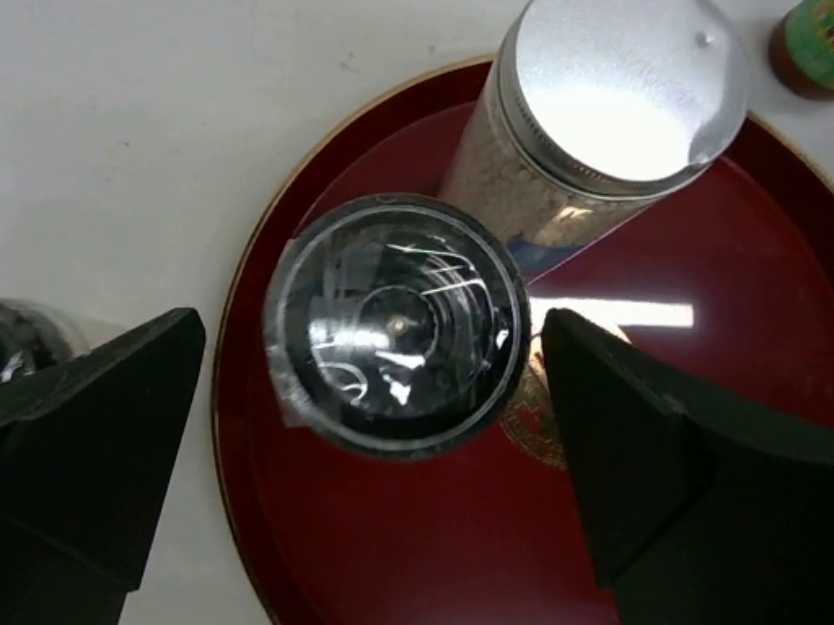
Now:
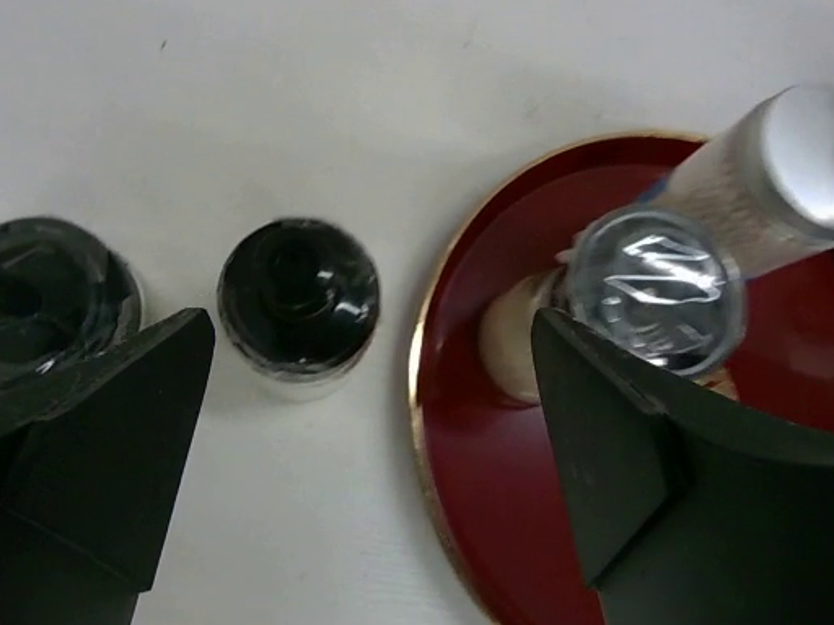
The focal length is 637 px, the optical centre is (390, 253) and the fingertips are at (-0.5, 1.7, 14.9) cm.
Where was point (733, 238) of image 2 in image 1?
[528, 208]
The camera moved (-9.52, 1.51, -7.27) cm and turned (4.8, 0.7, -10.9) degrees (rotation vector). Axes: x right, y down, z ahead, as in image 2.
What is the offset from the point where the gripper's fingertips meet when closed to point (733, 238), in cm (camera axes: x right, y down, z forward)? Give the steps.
Same point in image 1: (528, 208)
Lens distortion: small
Corrected for the turn = (528, 208) rotated by (-4.8, -0.7, 10.9) degrees = (521, 287)
Disparity in x = 521 − 733 = -212 px
Pixels from centre = 521 − 390 = 131 px
Depth = (focal length × move right − pixels from centre × move ahead) ÷ disparity = (637 × (-9.52) − 131 × (-7.27)) ÷ (-212) = (-6064.24 − (-952.37)) ÷ (-212) = -5111.87 ÷ (-212) = 24.1 cm
Right of the camera = (x − centre x) × depth ÷ focal length = (733 − 390) × 24.1 ÷ 637 = 13.0 cm
Down from the camera = (y − centre y) × depth ÷ focal length = (238 − 253) × 24.1 ÷ 637 = -0.6 cm
From the fingertips = (right, down, depth) − fingertips = (13.0, -0.6, 24.1) − (-0.5, 1.7, 14.9) = (13.5, -2.3, 9.2) cm
Between the fingers? no
